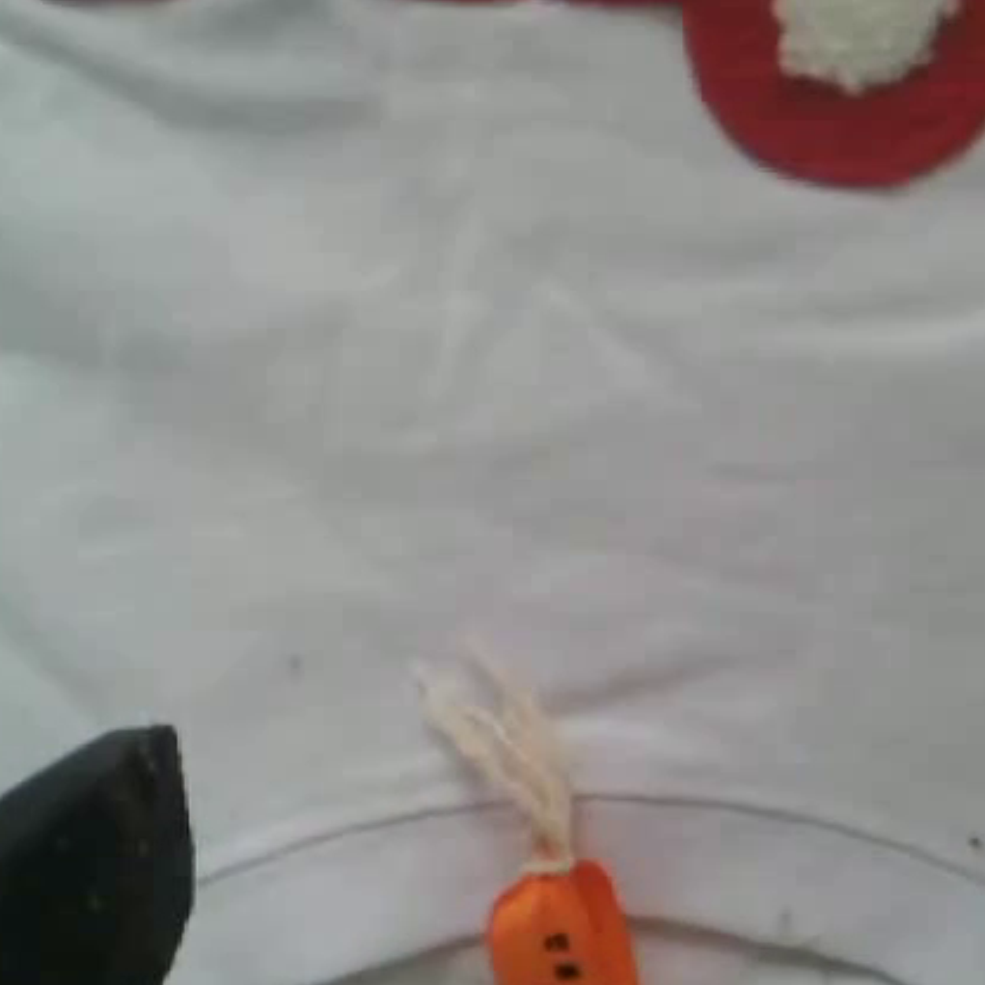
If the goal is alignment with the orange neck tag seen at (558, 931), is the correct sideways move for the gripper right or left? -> Left.
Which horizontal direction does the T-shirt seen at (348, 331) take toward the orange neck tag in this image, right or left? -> Right.
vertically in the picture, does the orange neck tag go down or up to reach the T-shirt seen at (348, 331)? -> Up.
